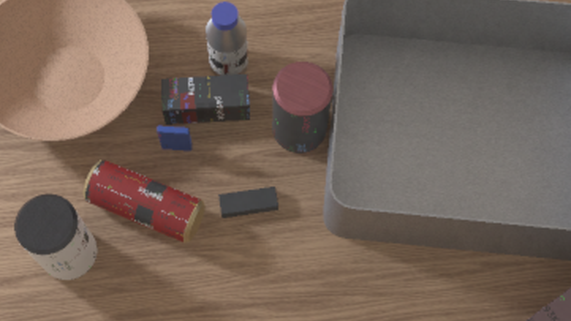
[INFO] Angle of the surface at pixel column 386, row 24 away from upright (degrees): 0
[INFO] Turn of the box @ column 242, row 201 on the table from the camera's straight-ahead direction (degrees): 78
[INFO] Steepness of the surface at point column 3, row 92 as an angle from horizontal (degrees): 40
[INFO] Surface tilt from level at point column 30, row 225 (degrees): 0
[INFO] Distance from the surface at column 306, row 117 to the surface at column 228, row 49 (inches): 5
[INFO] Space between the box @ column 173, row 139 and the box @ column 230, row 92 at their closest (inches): 1
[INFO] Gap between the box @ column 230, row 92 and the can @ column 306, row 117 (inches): 1
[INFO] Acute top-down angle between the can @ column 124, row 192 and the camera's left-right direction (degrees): 23
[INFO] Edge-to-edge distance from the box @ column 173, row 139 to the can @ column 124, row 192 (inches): 2
